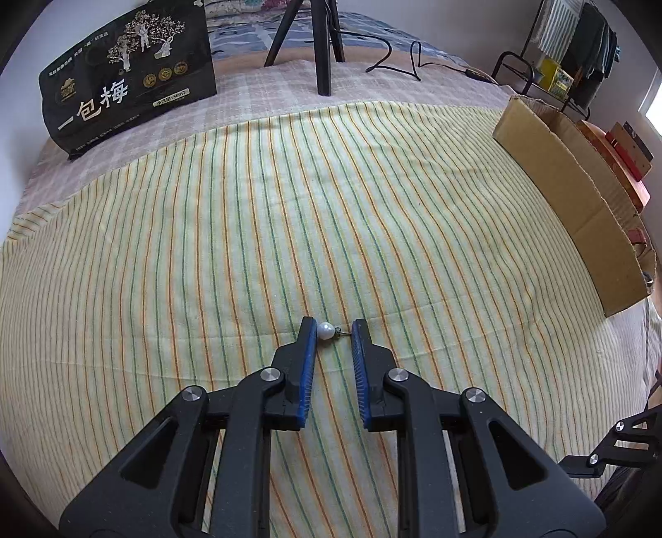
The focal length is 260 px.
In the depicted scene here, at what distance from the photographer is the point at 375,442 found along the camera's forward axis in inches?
3.78

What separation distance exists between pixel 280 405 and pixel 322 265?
0.081 metres

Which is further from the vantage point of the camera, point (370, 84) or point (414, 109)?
point (370, 84)

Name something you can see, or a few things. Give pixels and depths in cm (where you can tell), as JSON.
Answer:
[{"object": "cardboard box", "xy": [571, 199]}, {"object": "striped cloth", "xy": [290, 215], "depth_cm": 14.9}, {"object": "black snack bag", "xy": [128, 79]}, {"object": "tripod", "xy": [319, 50], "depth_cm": 21.6}, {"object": "pearl stud earring", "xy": [326, 330], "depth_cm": 11.6}]

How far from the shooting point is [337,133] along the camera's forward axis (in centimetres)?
19.2

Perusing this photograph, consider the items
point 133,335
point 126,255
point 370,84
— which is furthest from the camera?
point 370,84

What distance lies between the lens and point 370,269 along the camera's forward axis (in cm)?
13.7

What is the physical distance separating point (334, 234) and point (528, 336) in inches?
5.69

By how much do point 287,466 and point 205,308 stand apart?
0.291ft

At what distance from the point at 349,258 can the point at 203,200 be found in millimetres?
102

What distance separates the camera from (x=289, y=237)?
0.467ft

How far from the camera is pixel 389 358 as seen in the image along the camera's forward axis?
0.295 feet

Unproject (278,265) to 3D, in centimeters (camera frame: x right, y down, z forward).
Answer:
(-2.9, 0.2, 13.4)

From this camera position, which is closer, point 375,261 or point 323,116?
point 375,261

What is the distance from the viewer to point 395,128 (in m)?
0.205

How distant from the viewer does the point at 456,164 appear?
19.1 centimetres

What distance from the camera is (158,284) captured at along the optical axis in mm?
119

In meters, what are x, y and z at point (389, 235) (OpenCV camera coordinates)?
(0.034, -0.015, 0.148)
